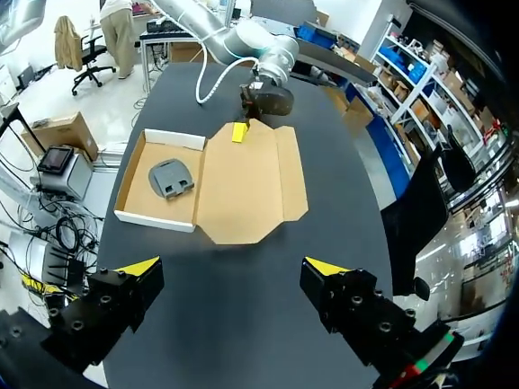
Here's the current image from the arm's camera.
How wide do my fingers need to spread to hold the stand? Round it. 8 cm
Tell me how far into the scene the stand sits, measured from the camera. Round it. 36 cm
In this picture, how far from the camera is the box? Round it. 31 cm
